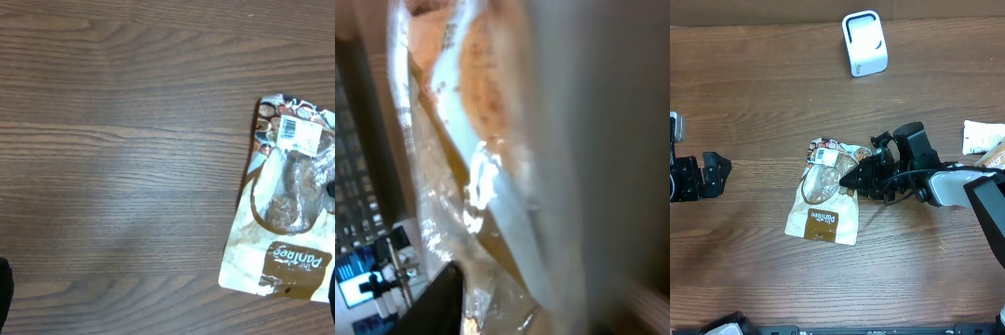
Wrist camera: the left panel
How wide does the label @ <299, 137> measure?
5.1 centimeters.
